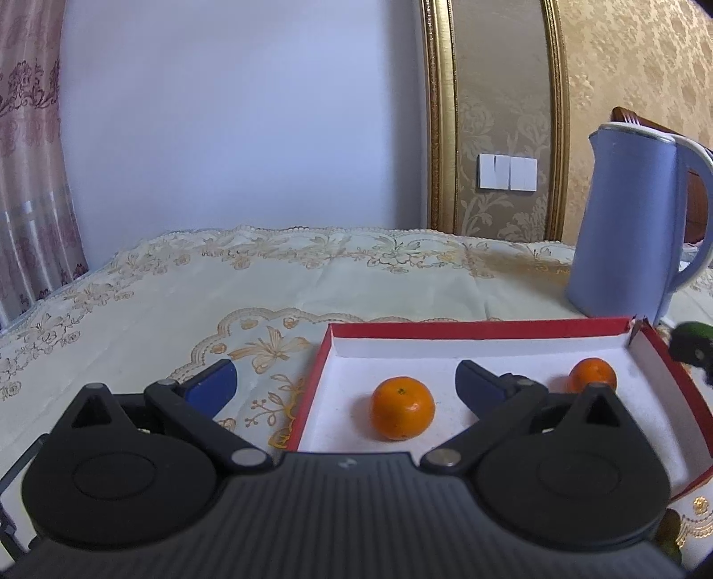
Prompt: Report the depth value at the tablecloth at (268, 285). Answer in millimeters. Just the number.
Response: 434

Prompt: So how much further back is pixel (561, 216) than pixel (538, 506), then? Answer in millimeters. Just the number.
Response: 755

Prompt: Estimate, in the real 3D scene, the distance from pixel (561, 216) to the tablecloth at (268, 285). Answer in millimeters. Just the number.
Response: 829

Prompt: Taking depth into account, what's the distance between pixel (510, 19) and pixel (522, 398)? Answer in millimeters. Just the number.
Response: 961

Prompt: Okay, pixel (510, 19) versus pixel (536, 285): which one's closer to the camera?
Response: pixel (536, 285)

